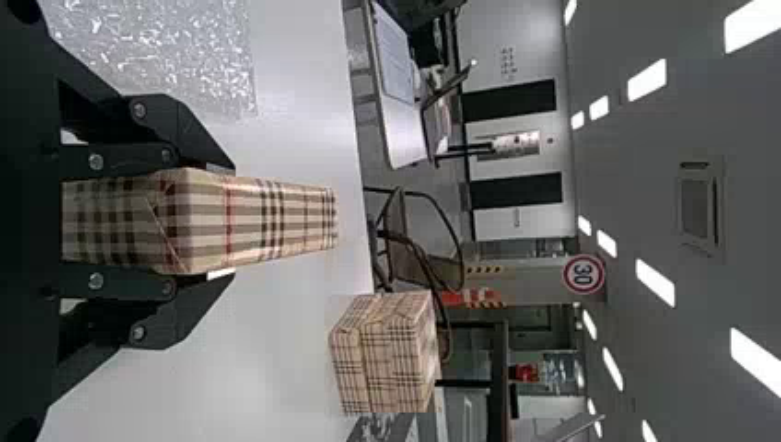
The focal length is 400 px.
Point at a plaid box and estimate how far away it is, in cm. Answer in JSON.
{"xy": [177, 221], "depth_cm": 11.5}
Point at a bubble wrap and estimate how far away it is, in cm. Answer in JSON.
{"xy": [166, 46], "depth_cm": 22.2}
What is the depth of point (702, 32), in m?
3.32
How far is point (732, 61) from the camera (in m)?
2.95
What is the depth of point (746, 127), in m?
2.82
